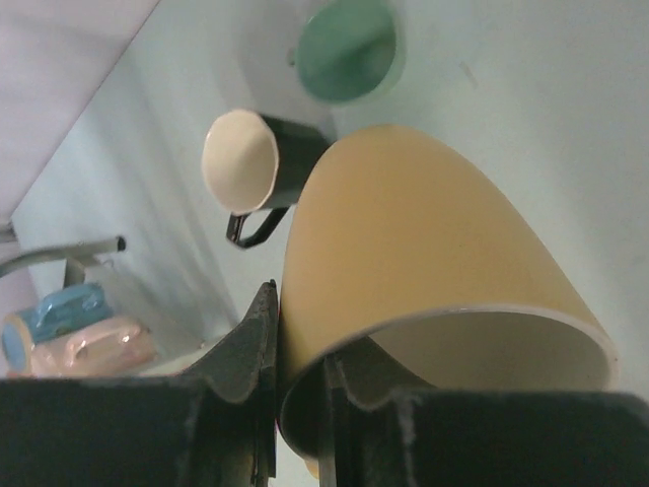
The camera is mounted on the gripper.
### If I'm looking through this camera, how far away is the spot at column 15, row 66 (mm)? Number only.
532

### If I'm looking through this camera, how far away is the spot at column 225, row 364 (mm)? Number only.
81

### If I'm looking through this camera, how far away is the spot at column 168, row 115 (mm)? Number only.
556

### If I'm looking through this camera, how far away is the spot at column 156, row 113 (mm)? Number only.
568

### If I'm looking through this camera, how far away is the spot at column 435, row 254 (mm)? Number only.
95

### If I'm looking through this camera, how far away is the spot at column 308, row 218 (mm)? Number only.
125

